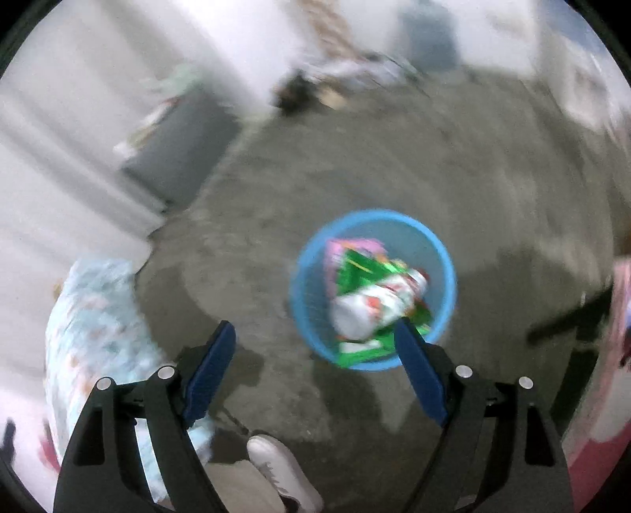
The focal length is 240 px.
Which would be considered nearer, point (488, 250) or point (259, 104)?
point (488, 250)

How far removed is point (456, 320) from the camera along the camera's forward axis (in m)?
0.444

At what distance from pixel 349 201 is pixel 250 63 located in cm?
96.9

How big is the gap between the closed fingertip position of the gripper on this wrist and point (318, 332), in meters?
0.237

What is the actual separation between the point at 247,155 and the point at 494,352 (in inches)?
46.66

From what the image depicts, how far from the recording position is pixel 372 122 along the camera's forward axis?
2.567 ft

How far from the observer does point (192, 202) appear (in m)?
1.069

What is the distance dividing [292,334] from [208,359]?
1.739 ft

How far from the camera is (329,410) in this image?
0.485 m

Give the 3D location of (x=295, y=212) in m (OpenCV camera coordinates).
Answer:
(-0.060, -0.151, 0.752)

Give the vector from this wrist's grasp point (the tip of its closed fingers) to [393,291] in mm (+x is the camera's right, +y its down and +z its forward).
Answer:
(117, 9, 219)

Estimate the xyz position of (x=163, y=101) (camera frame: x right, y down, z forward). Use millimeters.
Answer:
(-781, -824, 865)

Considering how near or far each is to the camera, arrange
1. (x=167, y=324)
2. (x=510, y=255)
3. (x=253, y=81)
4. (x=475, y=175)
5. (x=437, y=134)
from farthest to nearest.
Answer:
(x=253, y=81) → (x=167, y=324) → (x=437, y=134) → (x=475, y=175) → (x=510, y=255)

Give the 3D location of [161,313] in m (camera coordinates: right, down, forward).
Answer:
(-0.659, 0.227, 0.874)

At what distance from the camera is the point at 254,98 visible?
1046mm

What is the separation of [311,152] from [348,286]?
2.078 feet

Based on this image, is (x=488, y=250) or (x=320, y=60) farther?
(x=320, y=60)

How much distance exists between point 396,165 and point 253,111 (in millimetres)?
930

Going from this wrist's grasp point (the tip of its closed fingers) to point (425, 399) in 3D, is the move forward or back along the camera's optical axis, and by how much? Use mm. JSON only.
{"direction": "back", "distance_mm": 51}

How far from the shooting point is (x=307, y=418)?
0.496 meters

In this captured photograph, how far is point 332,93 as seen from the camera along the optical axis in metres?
0.933

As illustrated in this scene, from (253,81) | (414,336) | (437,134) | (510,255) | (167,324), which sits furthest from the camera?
(253,81)

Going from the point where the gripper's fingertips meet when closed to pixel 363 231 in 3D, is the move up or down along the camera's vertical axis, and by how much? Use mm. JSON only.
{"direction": "up", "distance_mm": 88}

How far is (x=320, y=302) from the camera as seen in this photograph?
1.327 ft

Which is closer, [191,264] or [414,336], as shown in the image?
[414,336]

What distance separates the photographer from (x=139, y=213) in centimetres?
103.3

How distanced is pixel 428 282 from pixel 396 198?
0.300m
